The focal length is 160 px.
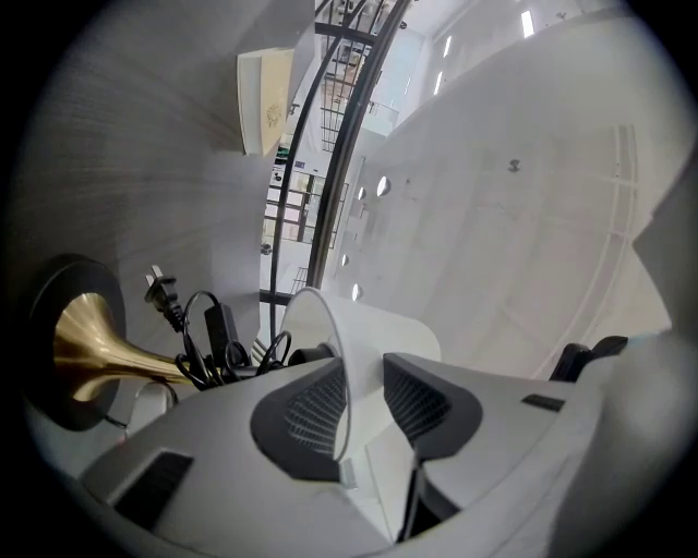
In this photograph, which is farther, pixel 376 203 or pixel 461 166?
pixel 376 203

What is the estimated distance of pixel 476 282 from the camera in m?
2.515

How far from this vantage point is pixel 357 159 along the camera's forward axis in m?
5.263

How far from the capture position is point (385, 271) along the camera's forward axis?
216.32 inches

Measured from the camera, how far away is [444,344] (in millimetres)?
2918

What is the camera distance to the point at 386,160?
4.820m

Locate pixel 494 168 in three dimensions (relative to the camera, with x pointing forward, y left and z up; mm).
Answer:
(2134, -2457, 1929)

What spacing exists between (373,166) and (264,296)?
6053 millimetres

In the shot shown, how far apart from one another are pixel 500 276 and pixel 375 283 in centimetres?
413.6

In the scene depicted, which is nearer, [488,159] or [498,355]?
[498,355]

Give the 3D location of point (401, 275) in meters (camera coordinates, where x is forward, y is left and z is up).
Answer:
(4.691, -1.268, -0.008)

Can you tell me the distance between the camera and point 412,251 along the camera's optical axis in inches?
171.21

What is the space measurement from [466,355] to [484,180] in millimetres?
3226

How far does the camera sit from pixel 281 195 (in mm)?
652

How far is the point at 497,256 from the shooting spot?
216.1 cm

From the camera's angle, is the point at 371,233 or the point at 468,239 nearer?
the point at 468,239

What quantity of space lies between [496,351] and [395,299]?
3111 millimetres
